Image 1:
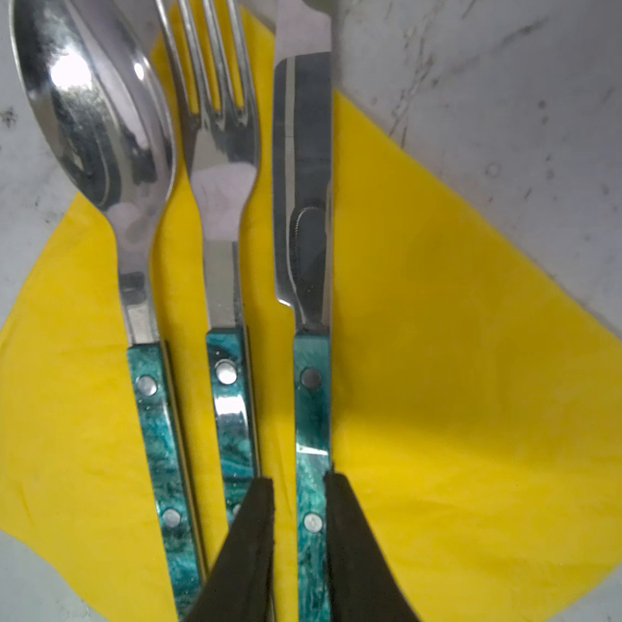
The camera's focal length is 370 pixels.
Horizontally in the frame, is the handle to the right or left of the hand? left
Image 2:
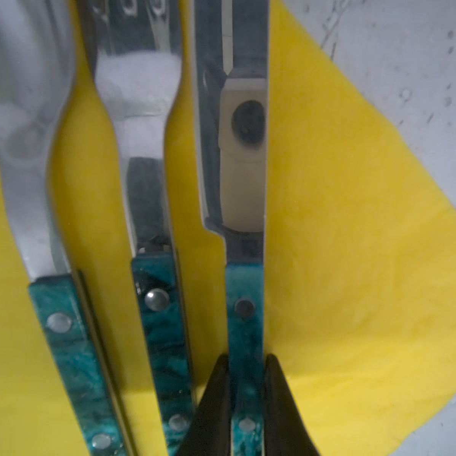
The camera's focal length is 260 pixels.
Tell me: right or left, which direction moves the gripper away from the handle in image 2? right
